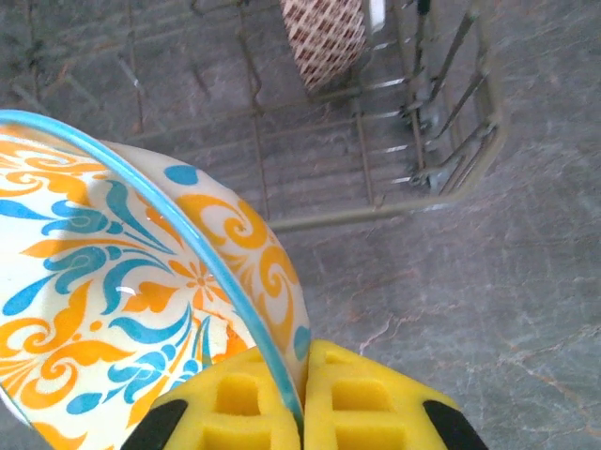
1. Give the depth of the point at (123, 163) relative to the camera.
6.2 centimeters
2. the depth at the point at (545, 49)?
31.1 centimeters
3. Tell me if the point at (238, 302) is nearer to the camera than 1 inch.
Nope
